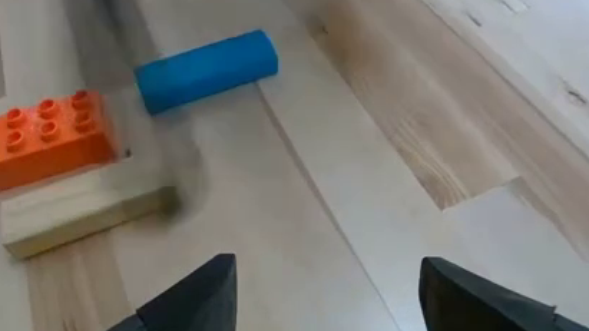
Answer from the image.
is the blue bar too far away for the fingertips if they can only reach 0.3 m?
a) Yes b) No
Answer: b
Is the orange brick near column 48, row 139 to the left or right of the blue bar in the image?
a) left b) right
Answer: a
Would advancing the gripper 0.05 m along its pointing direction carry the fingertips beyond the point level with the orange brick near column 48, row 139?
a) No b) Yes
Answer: a
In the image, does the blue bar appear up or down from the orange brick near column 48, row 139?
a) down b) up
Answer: b
